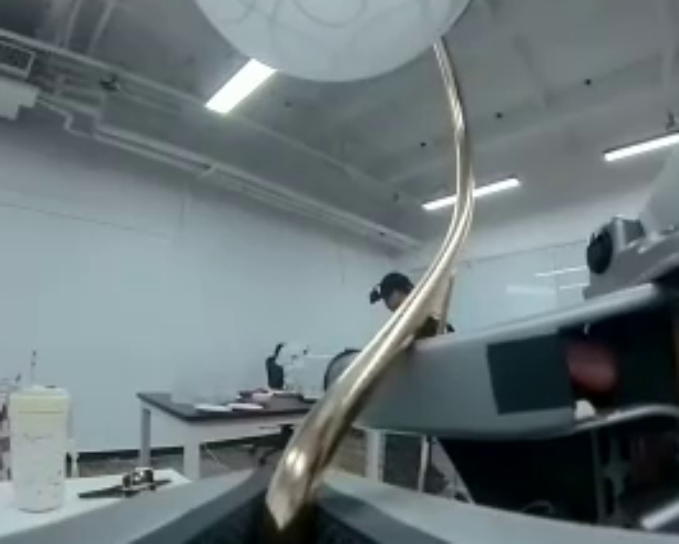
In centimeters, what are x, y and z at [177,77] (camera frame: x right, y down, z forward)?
(-150.5, -189.5, 328.5)

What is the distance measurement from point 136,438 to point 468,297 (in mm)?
4616

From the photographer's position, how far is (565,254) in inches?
189.66

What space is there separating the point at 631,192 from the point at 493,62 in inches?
100.23

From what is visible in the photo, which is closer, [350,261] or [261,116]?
[261,116]

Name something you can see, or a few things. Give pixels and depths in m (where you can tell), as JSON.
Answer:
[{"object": "white cup", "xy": [42, 445], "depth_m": 0.412}, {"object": "curved brass stem", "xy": [455, 215]}]

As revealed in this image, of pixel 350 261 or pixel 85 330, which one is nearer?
pixel 85 330

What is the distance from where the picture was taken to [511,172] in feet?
17.755

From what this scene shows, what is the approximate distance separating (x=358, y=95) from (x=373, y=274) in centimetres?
280.2

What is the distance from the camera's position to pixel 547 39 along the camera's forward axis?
3.202m

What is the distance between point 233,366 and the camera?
3.924m

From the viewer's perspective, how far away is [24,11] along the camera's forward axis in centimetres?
200.3

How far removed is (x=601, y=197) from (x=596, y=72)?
5.532 ft

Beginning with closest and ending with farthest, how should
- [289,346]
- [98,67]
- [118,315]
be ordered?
[98,67]
[118,315]
[289,346]

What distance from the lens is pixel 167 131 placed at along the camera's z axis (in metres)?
3.420

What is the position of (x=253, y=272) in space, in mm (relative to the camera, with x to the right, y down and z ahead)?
(-966, -4, 4283)

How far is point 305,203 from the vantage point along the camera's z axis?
434.7 cm

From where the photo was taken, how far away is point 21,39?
5.806ft
